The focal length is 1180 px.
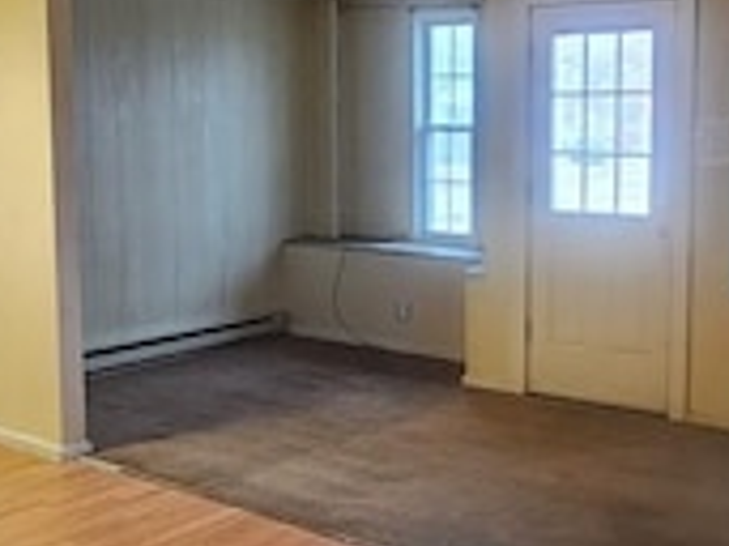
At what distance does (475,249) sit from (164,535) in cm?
360

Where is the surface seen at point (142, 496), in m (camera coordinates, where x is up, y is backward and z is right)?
(-0.85, -4.55, -0.82)

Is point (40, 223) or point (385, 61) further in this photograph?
point (385, 61)

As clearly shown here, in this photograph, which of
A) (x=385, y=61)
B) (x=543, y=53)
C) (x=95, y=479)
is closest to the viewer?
(x=95, y=479)

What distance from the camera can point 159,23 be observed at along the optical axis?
6.88 m

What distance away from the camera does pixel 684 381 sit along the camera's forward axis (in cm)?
545

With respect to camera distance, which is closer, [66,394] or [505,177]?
[66,394]

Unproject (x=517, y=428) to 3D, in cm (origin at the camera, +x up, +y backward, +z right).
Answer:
(-72, -544, 73)

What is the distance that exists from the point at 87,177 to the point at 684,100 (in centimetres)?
328

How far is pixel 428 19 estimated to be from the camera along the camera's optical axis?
727 centimetres

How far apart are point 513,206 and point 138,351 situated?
95.7 inches

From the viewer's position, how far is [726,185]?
520 cm

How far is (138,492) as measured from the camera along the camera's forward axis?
15.1ft

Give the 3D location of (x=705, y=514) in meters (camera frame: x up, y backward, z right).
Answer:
(-0.87, -4.20, 1.25)

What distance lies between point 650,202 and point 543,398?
1.17 m

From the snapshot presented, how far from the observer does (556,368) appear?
5991mm

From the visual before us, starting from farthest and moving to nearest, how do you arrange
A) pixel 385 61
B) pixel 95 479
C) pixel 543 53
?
pixel 385 61 > pixel 543 53 > pixel 95 479

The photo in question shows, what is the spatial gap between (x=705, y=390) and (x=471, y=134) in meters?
2.50

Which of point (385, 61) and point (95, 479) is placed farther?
point (385, 61)

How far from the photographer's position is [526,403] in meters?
5.92

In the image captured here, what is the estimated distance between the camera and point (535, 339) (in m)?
6.05

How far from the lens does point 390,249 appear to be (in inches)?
289

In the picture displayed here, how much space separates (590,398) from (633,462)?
1.02 meters
